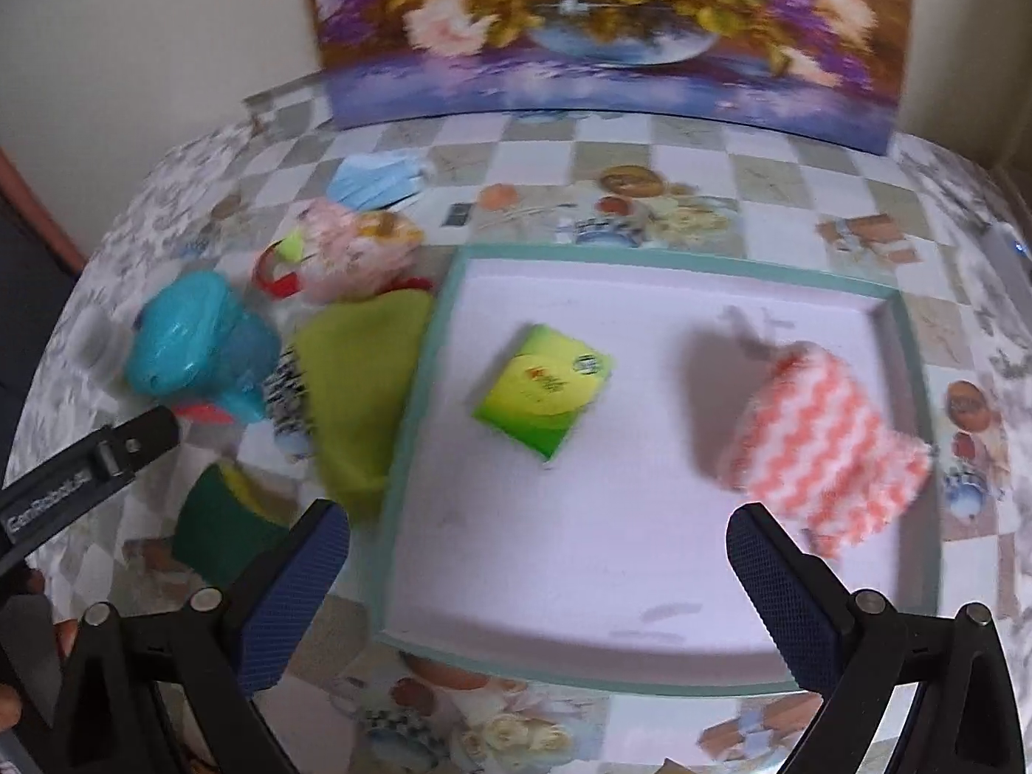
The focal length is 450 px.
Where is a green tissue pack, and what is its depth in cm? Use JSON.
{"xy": [541, 390], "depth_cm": 22.8}
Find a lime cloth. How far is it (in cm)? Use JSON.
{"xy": [359, 382], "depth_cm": 23.2}
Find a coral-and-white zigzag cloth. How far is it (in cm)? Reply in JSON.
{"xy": [821, 454], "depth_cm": 17.0}
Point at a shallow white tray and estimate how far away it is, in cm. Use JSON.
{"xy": [417, 410], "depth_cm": 23.5}
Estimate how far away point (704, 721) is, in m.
0.166
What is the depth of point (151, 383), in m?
0.201
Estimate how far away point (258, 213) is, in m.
0.385
